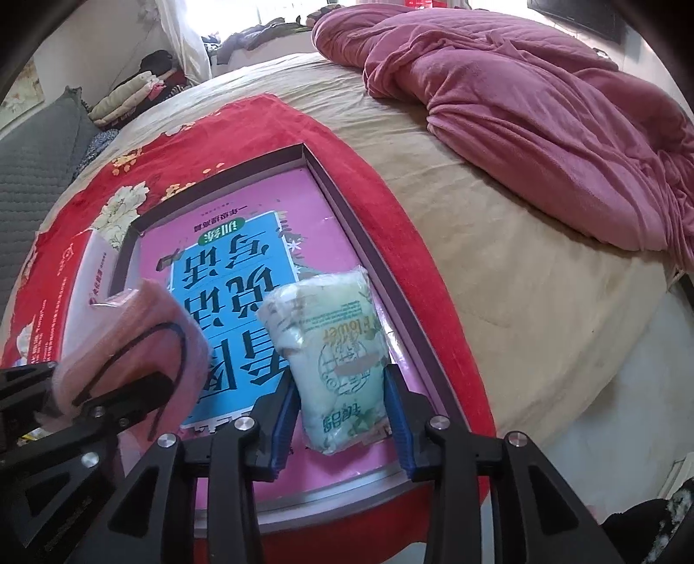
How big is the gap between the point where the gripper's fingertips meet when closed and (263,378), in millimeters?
59

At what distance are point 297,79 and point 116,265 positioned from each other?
2.540 ft

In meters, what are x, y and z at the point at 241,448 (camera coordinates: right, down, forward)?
(-0.030, 0.042, 0.065)

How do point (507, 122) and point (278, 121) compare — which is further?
point (278, 121)

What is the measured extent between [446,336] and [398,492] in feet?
0.313

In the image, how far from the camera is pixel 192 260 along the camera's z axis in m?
0.217

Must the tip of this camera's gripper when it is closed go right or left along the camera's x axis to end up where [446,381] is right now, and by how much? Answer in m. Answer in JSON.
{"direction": "right", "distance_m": 0.048}

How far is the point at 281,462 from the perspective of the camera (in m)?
0.070

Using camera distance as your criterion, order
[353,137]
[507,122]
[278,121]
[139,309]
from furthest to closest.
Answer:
[278,121], [353,137], [507,122], [139,309]

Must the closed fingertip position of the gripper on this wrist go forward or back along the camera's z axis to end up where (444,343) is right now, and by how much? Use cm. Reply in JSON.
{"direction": "forward", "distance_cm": 2.4}

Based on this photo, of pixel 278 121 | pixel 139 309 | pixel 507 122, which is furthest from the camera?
pixel 278 121

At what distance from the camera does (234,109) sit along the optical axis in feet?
1.460

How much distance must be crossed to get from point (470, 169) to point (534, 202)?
0.083 m

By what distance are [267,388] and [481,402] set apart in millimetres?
131

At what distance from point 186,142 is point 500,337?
0.598 metres

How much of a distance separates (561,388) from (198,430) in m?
0.262

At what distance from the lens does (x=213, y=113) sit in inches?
18.42

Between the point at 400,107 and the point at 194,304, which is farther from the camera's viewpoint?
the point at 400,107

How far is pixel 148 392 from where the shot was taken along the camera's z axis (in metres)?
0.098

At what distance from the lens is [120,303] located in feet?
0.278

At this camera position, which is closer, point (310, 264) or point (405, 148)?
point (310, 264)

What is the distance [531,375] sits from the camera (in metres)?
0.146

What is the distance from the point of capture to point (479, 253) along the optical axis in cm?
19.4

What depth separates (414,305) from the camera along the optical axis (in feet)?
0.542

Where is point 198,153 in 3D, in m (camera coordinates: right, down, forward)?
(-0.254, -0.261, 0.359)

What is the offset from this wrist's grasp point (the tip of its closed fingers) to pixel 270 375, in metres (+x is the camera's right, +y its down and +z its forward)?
(-0.047, 0.008, 0.028)

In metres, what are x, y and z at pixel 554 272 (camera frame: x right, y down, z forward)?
(0.186, -0.028, 0.181)
